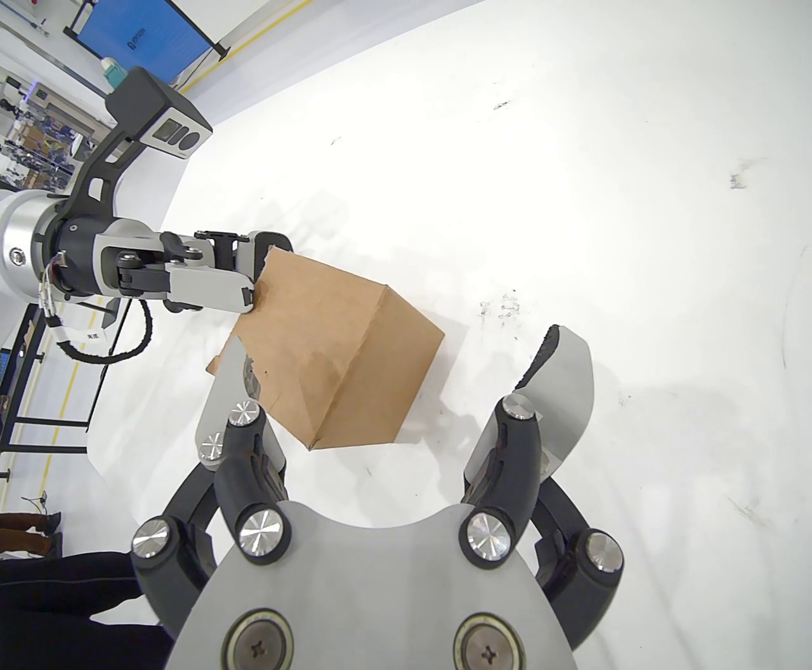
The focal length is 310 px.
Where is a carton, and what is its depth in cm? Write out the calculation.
Position in the image: (342, 356)
Edge pixels: (287, 430), (366, 279)
Size in the image = sqrt((366 - 287)**2 + (430 - 279)**2) = 170 px
Actual size ~ 7.4 cm
Distance from the camera = focal length * actual size / size in the image = 310 * 7.4 / 170 = 13.5 cm
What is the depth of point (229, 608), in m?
0.047
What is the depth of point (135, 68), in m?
0.164
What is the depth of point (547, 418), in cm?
8.7
